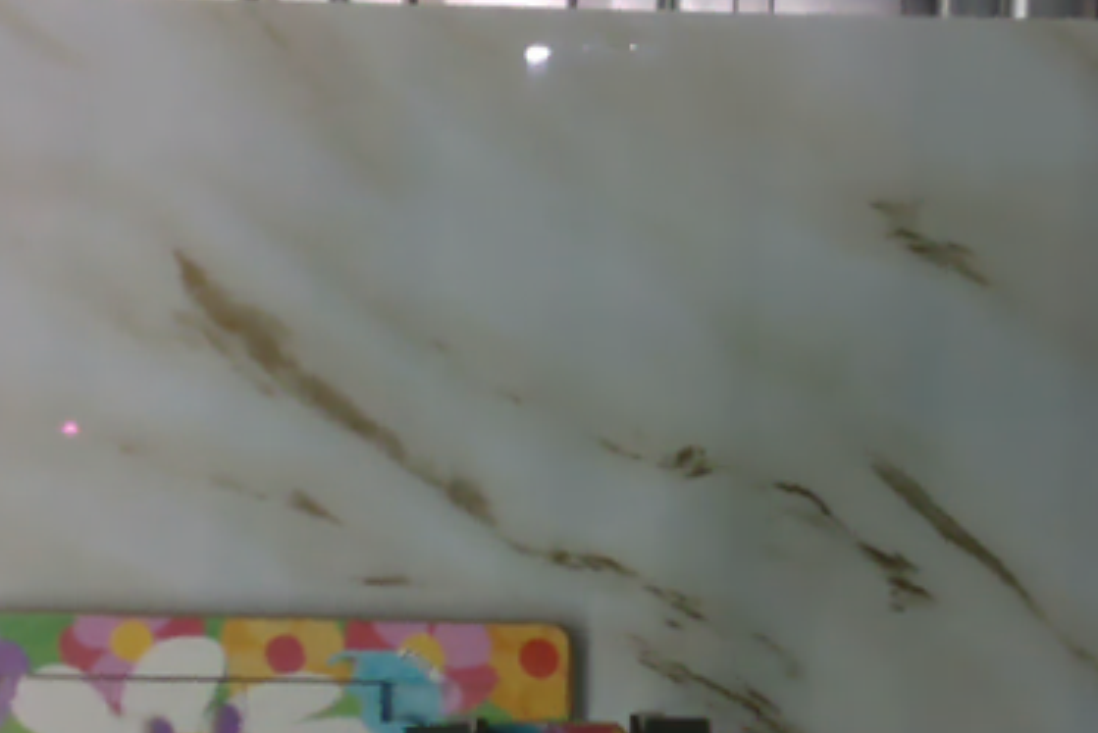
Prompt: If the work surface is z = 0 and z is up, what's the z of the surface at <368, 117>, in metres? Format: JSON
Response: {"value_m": 0.000}

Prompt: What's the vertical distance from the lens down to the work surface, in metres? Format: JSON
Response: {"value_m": 0.314}

